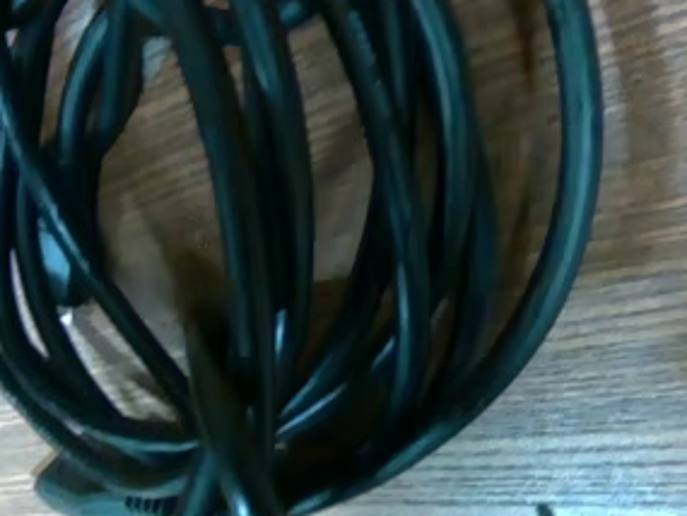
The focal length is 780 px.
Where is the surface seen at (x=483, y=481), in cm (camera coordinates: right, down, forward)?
(2.5, 3.9, 13.4)

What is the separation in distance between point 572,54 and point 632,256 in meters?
0.030

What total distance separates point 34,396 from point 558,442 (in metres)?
0.115

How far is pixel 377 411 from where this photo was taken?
13.4cm

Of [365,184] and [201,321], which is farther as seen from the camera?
[201,321]

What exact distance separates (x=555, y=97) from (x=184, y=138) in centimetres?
7.7

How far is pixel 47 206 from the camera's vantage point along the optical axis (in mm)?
164

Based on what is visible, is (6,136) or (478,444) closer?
(478,444)

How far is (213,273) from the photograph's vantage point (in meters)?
0.163

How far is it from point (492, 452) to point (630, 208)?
48 mm

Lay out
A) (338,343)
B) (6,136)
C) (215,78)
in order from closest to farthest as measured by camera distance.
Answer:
(215,78) → (338,343) → (6,136)

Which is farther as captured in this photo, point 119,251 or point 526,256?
point 119,251

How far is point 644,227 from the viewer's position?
0.110 meters

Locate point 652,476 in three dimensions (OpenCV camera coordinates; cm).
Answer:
(4.8, 3.4, 11.5)

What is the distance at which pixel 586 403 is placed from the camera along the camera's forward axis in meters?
0.120

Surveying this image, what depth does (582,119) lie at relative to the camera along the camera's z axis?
10.5 centimetres

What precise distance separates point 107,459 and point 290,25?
9.4 cm

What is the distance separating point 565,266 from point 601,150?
17mm

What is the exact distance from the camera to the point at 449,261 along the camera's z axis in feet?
0.389

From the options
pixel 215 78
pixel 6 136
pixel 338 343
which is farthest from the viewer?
pixel 6 136

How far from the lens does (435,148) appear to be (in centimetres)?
12.4

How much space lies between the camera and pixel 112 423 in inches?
6.37

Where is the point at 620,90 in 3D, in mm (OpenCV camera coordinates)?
(39, -23, 109)
